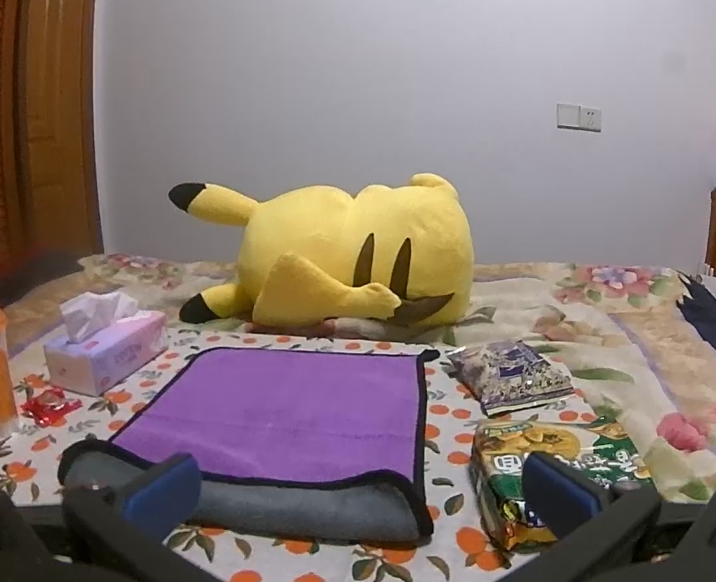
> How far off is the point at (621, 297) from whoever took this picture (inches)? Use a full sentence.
The estimated depth of the point at (621, 297) from the camera is 35.7 in.
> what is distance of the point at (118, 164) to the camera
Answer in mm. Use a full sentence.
Along the camera's viewing axis, the point at (118, 164) is 1955 mm out.
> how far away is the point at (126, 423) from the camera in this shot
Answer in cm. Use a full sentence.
Seen from the camera, the point at (126, 423) lies at a depth of 45.3 cm.
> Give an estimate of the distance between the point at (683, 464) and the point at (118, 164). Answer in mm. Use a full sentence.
The actual distance between the point at (683, 464) and the point at (118, 164) is close to 2228 mm.
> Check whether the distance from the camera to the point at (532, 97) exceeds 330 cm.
nope
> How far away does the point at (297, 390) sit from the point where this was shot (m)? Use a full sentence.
The estimated depth of the point at (297, 390) from the camera is 0.534 m.
